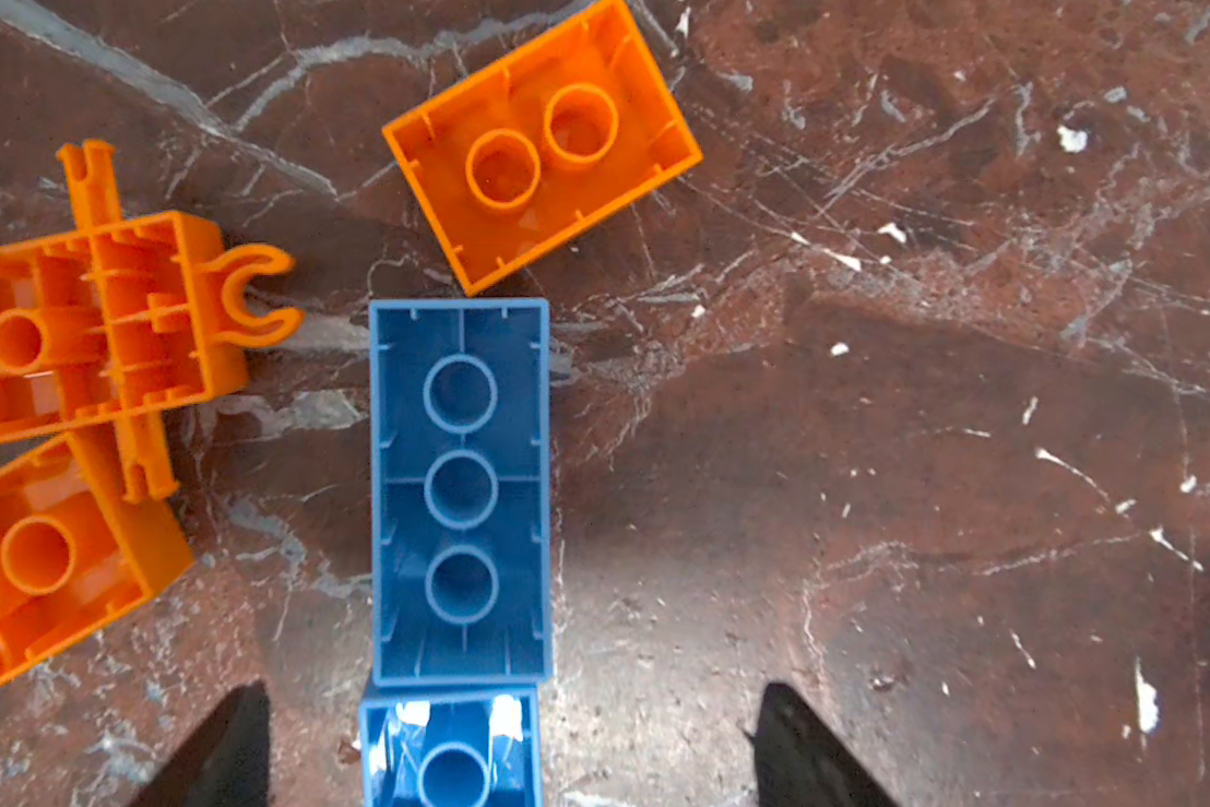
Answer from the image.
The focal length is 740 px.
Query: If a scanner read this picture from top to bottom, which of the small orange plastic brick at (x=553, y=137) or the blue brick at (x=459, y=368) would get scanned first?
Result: the small orange plastic brick
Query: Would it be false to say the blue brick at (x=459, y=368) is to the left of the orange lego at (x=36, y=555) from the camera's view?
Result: yes
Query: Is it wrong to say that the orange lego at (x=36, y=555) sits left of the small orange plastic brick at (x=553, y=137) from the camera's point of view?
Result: no
